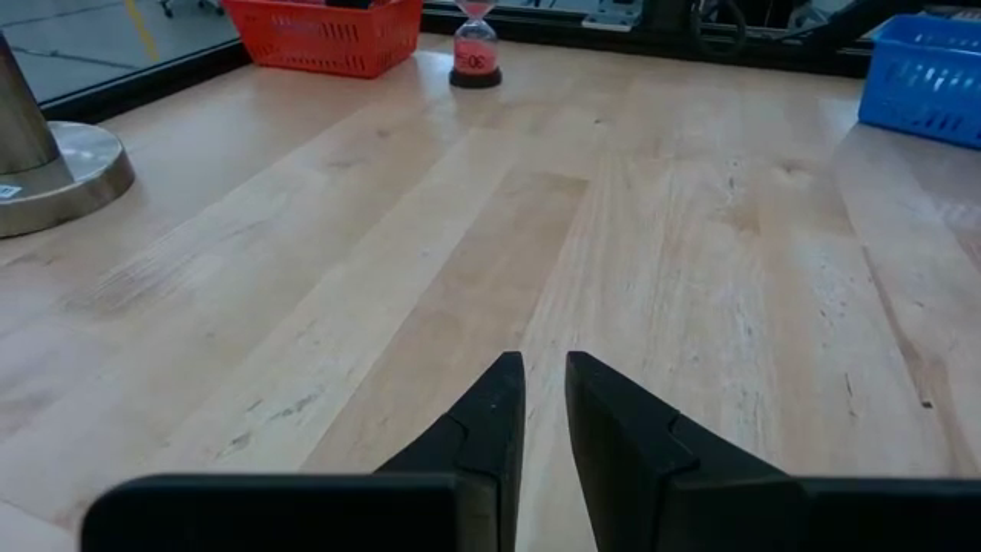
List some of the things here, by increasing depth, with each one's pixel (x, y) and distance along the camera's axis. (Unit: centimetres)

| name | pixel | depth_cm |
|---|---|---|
| silver metal lamp base | [94, 169] | 26.0 |
| blue plastic basket | [923, 78] | 32.6 |
| red sand hourglass | [475, 66] | 40.9 |
| red plastic basket | [362, 43] | 41.1 |

